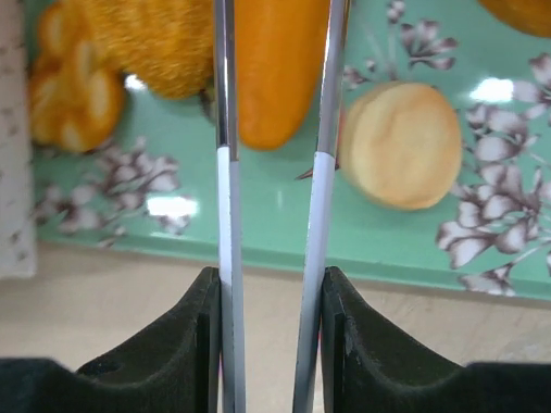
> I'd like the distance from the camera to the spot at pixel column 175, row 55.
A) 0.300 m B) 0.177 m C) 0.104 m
A) 0.300 m
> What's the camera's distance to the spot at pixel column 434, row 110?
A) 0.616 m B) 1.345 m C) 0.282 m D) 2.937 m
C) 0.282 m
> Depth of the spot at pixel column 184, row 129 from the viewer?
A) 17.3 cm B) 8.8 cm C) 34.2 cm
C) 34.2 cm
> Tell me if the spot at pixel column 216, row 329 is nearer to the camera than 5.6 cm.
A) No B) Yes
A) No
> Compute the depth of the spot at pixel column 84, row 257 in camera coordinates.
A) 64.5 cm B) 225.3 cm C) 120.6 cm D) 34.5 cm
D) 34.5 cm
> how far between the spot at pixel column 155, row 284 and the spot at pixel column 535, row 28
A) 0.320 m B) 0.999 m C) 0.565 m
A) 0.320 m
